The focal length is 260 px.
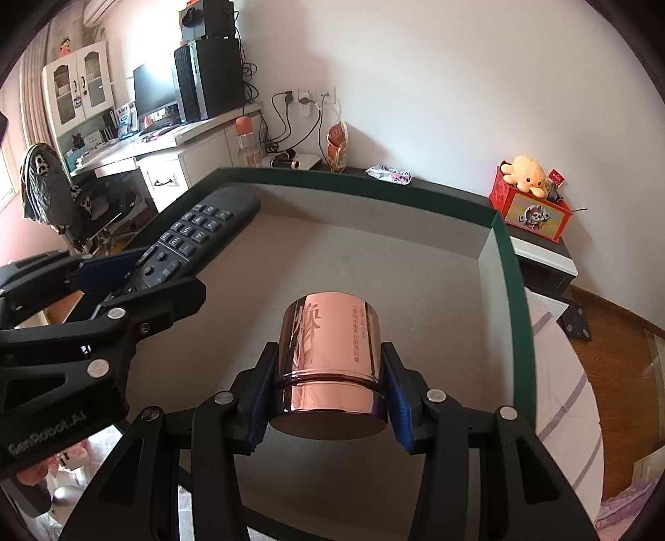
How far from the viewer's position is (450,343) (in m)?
0.157

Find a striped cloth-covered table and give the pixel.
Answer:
(557, 374)

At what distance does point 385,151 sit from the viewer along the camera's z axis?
0.983 m

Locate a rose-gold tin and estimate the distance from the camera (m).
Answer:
(331,366), 0.084 m

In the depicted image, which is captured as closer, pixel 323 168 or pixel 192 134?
pixel 192 134

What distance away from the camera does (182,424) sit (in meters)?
0.065

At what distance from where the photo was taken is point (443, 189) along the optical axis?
949mm

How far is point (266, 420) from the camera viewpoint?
81mm

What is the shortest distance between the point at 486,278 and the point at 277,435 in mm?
187

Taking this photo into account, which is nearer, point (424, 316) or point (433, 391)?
point (433, 391)

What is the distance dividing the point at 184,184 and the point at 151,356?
2.754 ft

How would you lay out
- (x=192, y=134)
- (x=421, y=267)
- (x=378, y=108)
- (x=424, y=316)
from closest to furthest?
1. (x=424, y=316)
2. (x=421, y=267)
3. (x=192, y=134)
4. (x=378, y=108)

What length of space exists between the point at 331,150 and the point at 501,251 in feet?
3.177

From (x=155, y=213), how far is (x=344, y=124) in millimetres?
1647

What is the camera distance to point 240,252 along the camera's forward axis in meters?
0.222

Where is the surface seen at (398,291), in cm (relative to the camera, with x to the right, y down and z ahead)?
(5.3, 0.5, 18.9)

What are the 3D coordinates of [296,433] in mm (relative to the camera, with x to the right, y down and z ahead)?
(-13, 60, 92)

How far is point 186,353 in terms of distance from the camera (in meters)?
0.155

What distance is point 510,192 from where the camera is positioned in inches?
27.67
